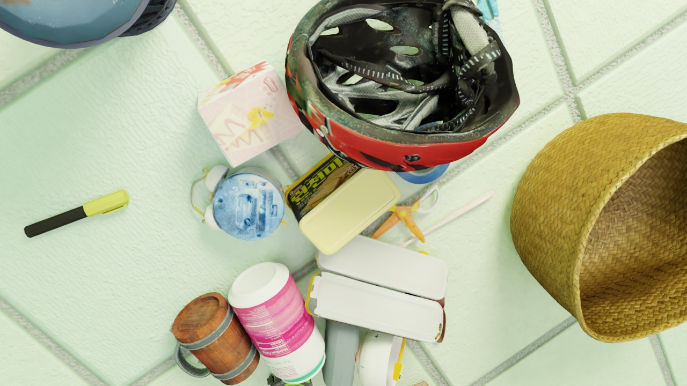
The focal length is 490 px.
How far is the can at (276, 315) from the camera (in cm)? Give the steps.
Edges: (249, 267), (311, 379)
True span ~ 17.8 cm
Span in pixels = sqrt((311 - 249)**2 + (379 - 267)**2) = 128 px
Distance = focal length * true span / span in pixels = 490 * 17.8 / 128 = 68.1 cm
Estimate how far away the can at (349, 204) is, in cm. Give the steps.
Edges: (304, 235), (384, 171)
True span ~ 13.2 cm
Span in pixels = sqrt((384 - 304)**2 + (235 - 171)**2) = 102 px
Distance = focal length * true span / span in pixels = 490 * 13.2 / 102 = 63.4 cm
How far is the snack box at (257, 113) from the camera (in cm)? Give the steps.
Edges: (210, 132), (286, 90)
True span ~ 10.0 cm
Span in pixels = sqrt((286 - 210)**2 + (132 - 90)**2) = 87 px
Distance = focal length * true span / span in pixels = 490 * 10.0 / 87 = 56.3 cm
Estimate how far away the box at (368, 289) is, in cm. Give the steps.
Edges: (310, 280), (445, 315)
True span ~ 19.7 cm
Span in pixels = sqrt((445 - 310)**2 + (315 - 280)**2) = 139 px
Distance = focal length * true span / span in pixels = 490 * 19.7 / 139 = 69.4 cm
